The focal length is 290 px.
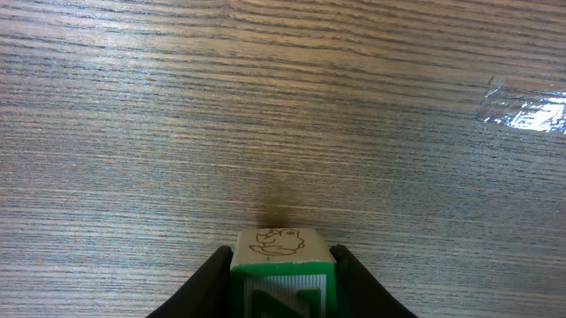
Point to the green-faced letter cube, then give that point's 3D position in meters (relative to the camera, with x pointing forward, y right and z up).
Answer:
(281, 252), at (0.085, -0.001, -0.028)

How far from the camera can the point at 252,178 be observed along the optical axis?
0.372ft

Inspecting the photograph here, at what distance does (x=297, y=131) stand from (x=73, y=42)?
85 millimetres

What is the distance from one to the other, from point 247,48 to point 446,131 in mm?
83

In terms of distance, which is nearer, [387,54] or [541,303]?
[387,54]

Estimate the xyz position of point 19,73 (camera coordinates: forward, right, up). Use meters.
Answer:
(0.101, -0.093, 0.030)

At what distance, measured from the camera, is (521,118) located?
11.2cm

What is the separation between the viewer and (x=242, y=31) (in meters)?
0.101

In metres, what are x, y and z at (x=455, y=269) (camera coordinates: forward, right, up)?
(0.128, 0.077, -0.050)

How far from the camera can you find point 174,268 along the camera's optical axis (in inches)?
4.78

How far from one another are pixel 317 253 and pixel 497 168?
0.088 metres

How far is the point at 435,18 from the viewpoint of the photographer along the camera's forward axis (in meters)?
0.102

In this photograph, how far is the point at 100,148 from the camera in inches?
4.25

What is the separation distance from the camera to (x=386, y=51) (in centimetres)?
10.4

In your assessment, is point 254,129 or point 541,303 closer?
point 254,129

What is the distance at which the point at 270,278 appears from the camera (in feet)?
0.255

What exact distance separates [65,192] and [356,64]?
122 millimetres
